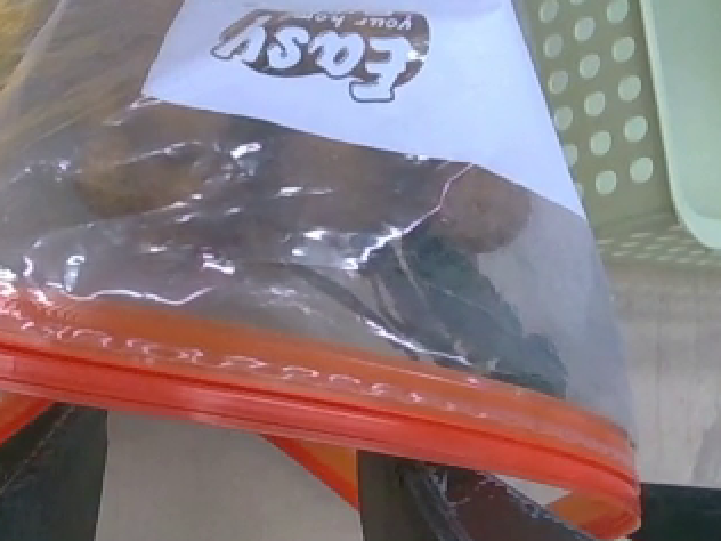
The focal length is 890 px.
### I want to know how far the spot at pixel (640, 233) is from the camera. Answer in mm. Roughly is fine.
324 mm

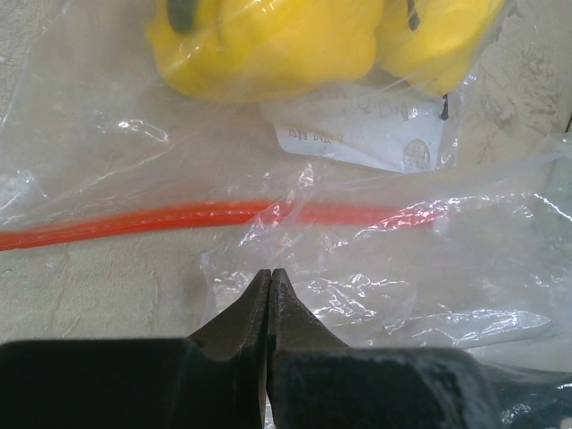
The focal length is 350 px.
### I want to know how far the spot at pixel (110, 126) is from the camera. Answer in mm. Roughly is fine.
147 mm

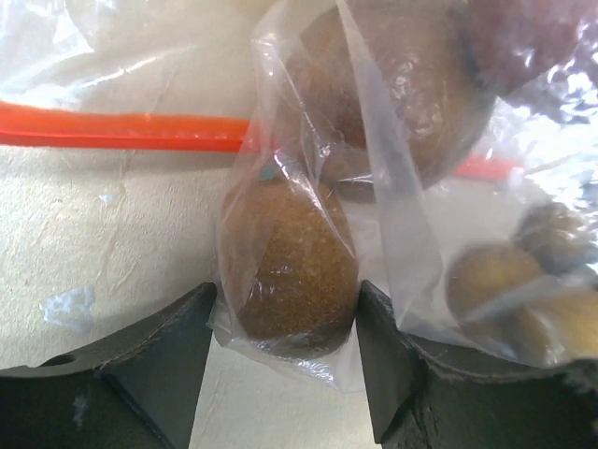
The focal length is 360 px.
### I want to know how far the spot at pixel (407, 312) is from the camera. Answer in mm. Roughly is fine.
105 mm

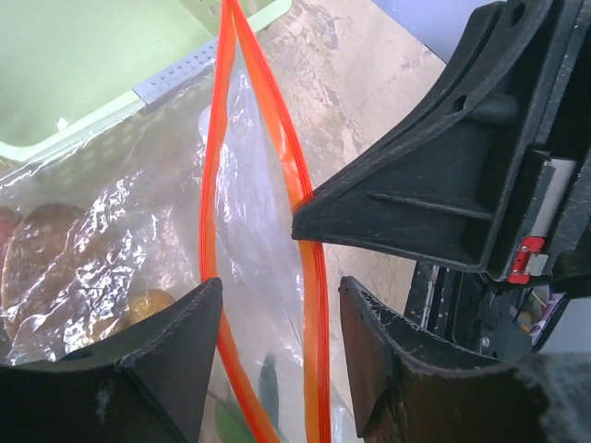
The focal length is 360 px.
### I want to know how far the spot at pixel (47, 147) is from the camera. Answer in mm. Roughly is fine.
155 mm

